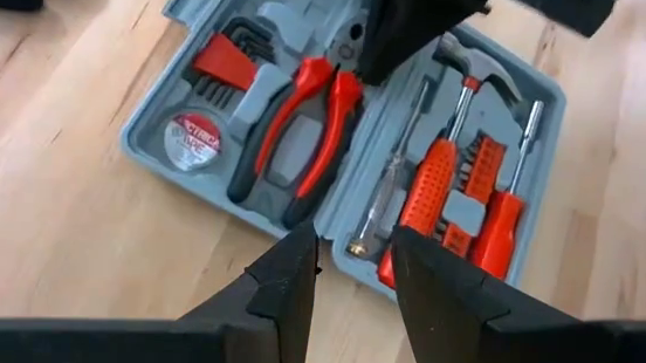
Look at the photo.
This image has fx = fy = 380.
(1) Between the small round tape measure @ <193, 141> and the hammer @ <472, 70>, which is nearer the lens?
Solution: the small round tape measure
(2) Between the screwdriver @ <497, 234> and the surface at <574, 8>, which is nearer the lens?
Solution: the surface at <574, 8>
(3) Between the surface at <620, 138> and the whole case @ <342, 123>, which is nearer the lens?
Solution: the whole case @ <342, 123>
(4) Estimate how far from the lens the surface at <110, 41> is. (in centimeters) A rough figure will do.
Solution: approx. 23 centimeters
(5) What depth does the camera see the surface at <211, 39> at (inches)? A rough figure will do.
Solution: approx. 9 inches
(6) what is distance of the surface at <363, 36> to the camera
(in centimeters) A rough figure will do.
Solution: approx. 26 centimeters
